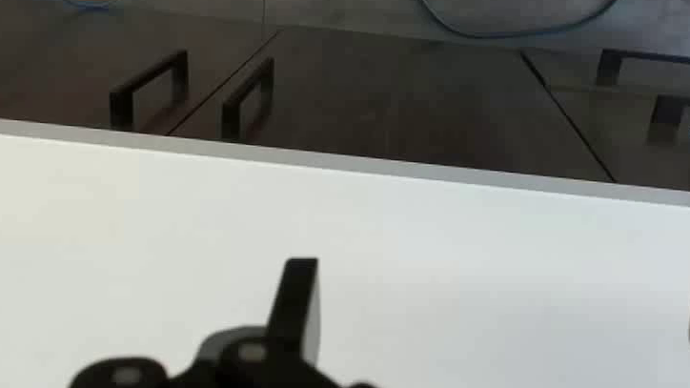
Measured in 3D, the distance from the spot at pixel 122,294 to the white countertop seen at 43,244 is 7.9cm.
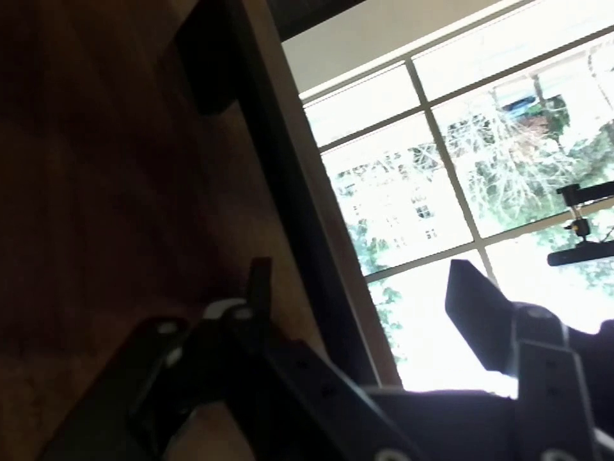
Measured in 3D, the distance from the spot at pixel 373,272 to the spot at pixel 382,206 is 42.8cm.
